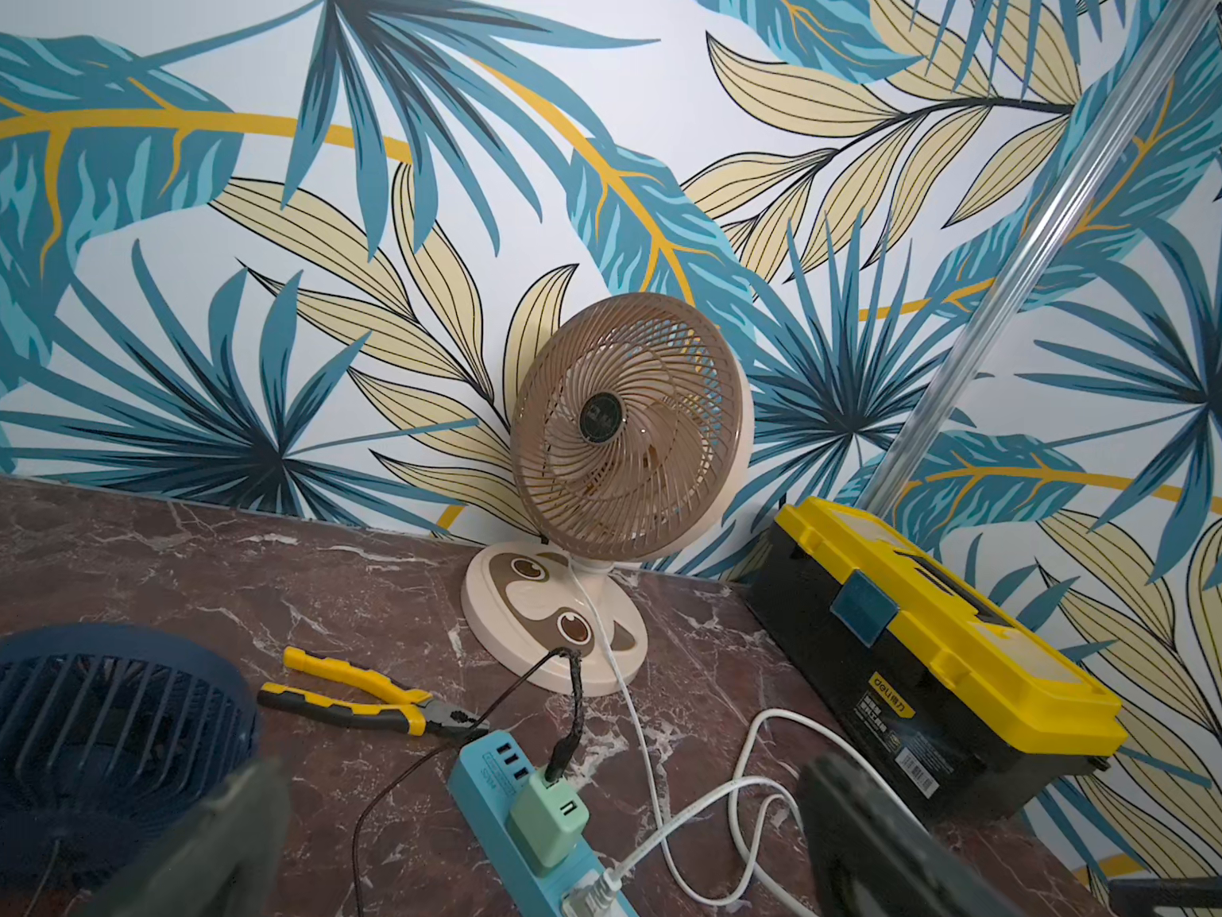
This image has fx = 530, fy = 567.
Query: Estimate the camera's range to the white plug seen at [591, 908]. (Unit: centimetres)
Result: 32.1 cm.
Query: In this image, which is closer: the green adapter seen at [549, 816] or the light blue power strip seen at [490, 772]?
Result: The green adapter.
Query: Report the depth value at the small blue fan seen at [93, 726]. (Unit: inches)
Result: 9.0 in.
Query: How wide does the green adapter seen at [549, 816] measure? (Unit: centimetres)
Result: 4.5 cm.
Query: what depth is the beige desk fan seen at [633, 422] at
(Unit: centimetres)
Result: 47.0 cm.
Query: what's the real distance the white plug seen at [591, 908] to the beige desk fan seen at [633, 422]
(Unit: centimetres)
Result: 32.8 cm.
